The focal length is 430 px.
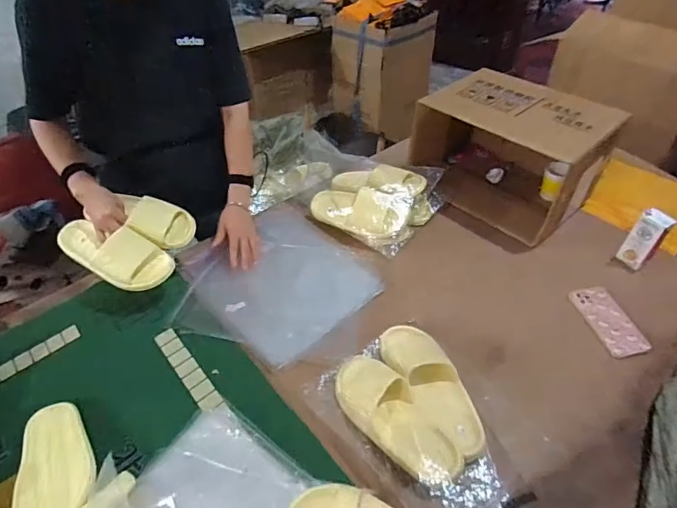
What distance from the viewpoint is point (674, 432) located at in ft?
2.11

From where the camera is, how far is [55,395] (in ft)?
2.62

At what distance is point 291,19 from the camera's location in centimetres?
203.0

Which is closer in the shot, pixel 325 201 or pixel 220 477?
pixel 220 477

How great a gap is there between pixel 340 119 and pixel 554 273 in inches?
57.68

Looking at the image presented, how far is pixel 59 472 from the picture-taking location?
2.067 ft

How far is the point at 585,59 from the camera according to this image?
5.994ft

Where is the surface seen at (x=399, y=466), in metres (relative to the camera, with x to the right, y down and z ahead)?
(0.091, 0.318, 0.645)

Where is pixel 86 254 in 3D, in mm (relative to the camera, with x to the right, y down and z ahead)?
(-502, 2, 860)

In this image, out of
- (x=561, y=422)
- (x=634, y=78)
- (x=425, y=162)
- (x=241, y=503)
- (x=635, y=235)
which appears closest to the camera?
(x=241, y=503)

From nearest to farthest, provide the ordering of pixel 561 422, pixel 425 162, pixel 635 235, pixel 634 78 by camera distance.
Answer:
pixel 561 422 < pixel 635 235 < pixel 425 162 < pixel 634 78

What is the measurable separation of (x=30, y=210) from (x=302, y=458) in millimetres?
986

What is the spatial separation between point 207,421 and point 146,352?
22.6cm

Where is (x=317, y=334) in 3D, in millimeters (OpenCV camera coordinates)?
(-43, 161, 865)

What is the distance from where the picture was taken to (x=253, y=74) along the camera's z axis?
2.27 metres

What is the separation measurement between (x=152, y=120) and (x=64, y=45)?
0.20 m

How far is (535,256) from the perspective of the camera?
93.2 cm

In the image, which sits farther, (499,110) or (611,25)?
(611,25)

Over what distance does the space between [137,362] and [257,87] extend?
6.092 ft

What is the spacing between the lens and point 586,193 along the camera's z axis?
100.1 cm

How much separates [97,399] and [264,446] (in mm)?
366

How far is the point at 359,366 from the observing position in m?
0.76

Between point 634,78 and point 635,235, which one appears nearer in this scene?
point 635,235
